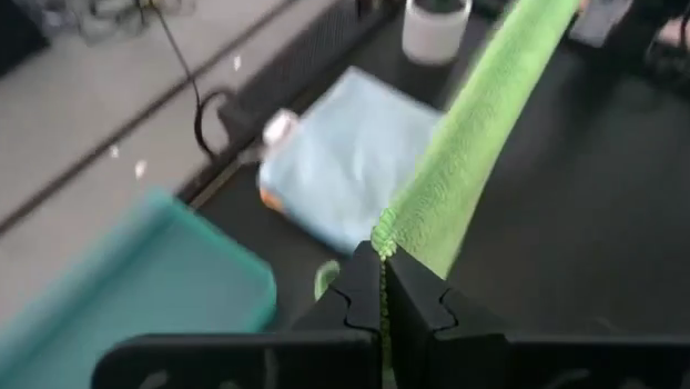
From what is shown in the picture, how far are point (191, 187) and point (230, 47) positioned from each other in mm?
1742

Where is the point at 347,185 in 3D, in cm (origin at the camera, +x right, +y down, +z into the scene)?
(0.3, -1.1, 42.8)

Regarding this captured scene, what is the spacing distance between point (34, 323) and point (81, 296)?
0.043 meters

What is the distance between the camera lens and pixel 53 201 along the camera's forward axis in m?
1.473

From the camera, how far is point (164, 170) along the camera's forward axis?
153.4 centimetres

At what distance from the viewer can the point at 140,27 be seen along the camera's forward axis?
6.703ft

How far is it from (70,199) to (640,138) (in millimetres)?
1837

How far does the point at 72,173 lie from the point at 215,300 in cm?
155.6

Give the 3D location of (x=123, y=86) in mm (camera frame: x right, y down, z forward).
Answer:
(-1118, -546, 1808)

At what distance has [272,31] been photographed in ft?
6.602

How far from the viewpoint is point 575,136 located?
0.500 metres

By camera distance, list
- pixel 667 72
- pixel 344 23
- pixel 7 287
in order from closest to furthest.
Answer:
pixel 667 72, pixel 344 23, pixel 7 287

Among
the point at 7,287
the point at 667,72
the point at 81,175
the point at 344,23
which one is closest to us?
the point at 667,72

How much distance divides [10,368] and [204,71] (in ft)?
5.738

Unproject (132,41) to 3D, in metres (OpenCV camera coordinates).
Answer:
(-1.177, -0.844, 1.983)

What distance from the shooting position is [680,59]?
53.9 cm

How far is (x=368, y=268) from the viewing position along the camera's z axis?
0.085m

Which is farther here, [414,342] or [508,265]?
[508,265]

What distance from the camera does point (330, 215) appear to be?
0.413m

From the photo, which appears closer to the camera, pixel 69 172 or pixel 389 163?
pixel 389 163

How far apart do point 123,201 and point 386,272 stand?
5.414ft

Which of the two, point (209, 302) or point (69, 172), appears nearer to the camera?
point (209, 302)

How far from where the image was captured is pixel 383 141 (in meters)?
0.462
